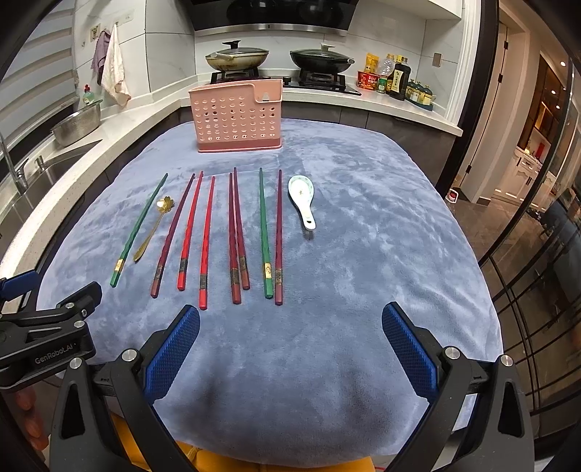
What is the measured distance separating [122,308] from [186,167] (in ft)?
0.96

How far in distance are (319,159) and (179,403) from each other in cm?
42.6

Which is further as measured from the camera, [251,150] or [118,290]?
[251,150]

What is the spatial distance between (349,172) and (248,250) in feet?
0.77

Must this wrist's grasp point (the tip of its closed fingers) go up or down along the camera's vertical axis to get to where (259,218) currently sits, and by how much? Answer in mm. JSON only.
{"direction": "up", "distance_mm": 70}

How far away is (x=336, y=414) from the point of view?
0.14m

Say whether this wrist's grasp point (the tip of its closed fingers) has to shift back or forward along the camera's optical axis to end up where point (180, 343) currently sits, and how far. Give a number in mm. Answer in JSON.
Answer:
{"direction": "back", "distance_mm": 44}

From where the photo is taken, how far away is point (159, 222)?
0.930ft

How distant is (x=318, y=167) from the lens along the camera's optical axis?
38.2 cm

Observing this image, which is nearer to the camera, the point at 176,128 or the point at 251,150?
the point at 251,150

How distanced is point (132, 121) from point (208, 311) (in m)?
0.73

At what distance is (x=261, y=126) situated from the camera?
0.40m

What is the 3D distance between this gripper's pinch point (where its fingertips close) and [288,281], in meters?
0.10

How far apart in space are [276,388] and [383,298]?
0.14 meters

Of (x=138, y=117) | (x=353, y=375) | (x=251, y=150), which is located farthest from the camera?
(x=138, y=117)

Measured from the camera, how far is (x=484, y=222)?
1633 millimetres

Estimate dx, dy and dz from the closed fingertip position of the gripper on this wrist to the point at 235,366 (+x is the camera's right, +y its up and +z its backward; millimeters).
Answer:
(-50, -70, -41)

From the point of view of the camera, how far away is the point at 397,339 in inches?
3.61

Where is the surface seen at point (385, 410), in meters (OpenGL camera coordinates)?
(0.081, -0.143, -0.142)

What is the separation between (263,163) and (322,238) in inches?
8.11

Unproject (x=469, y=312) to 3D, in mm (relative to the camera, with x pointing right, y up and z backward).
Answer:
(214, -83, -200)

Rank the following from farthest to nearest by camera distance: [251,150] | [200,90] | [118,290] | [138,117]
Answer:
[138,117], [251,150], [200,90], [118,290]

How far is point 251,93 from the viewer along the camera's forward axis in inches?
13.63

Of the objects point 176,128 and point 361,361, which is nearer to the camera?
point 361,361

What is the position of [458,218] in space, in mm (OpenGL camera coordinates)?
(1506, 229, -1621)

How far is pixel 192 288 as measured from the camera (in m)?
0.22

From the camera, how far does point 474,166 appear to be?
5.526ft
